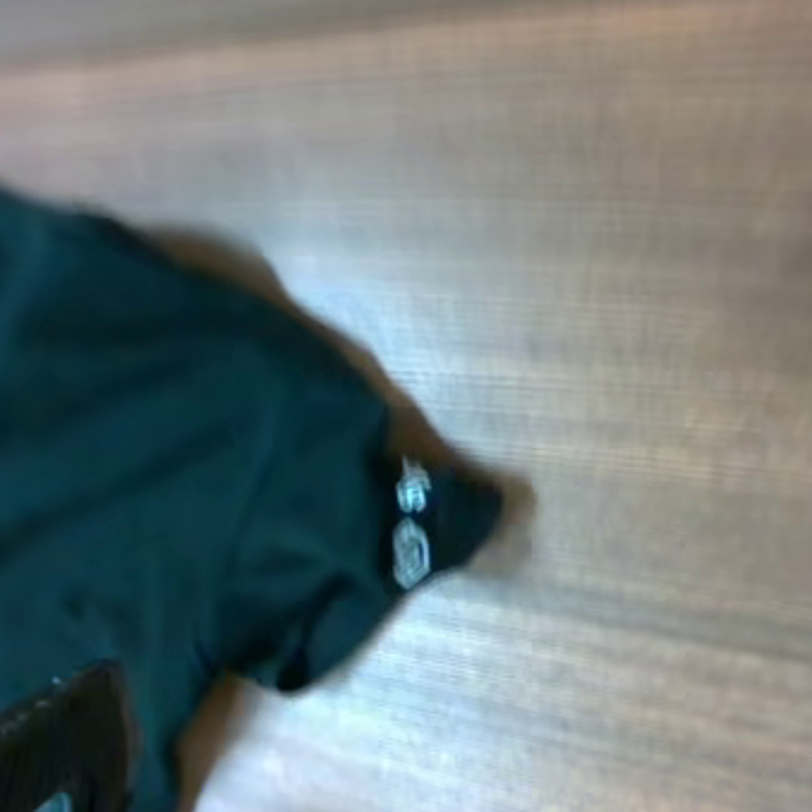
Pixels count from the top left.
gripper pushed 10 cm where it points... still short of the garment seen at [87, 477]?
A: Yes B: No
A
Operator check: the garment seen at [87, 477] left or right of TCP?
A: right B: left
B
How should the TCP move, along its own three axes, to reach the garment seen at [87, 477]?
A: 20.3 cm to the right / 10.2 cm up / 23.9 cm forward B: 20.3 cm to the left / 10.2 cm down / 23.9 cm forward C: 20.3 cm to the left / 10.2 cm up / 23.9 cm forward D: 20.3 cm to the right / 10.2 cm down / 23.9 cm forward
B
